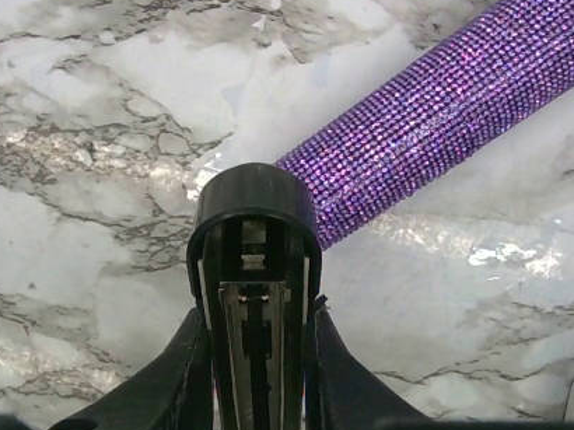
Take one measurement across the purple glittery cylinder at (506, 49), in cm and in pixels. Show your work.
Real size ~ 3.6 cm
Edges: (483, 14), (543, 104)
Size in the image = sqrt((543 - 483)**2 + (104 - 14)**2) = 108 px
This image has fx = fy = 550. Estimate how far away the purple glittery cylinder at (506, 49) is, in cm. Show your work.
Depth = focal length * real size / size in the image = 550 * 3.6 / 108 = 18.3 cm
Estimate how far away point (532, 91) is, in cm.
18.3
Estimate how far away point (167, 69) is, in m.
0.213
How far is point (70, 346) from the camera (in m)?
0.221
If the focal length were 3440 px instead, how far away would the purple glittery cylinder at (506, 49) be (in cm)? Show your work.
Depth = focal length * real size / size in the image = 3440 * 3.6 / 108 = 114.7 cm
